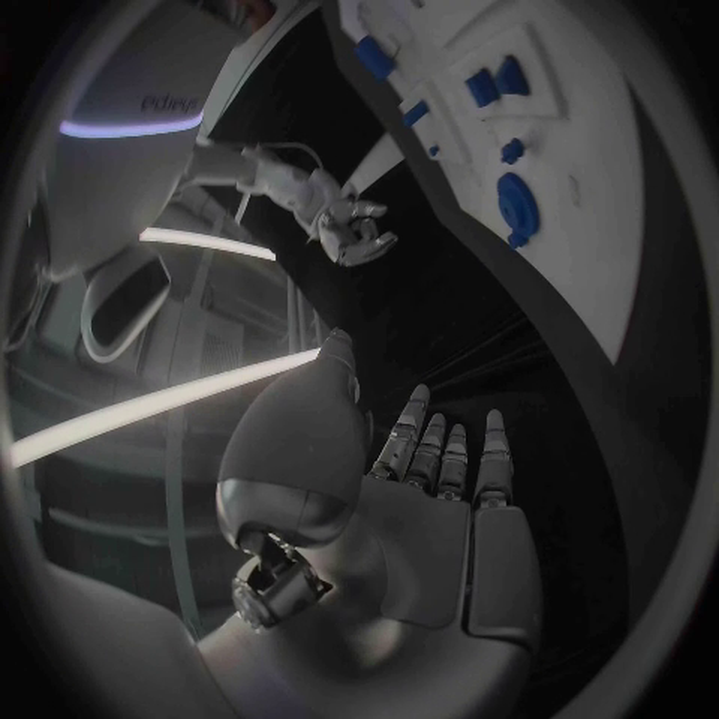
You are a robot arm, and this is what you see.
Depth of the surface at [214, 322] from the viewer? 2.01 m
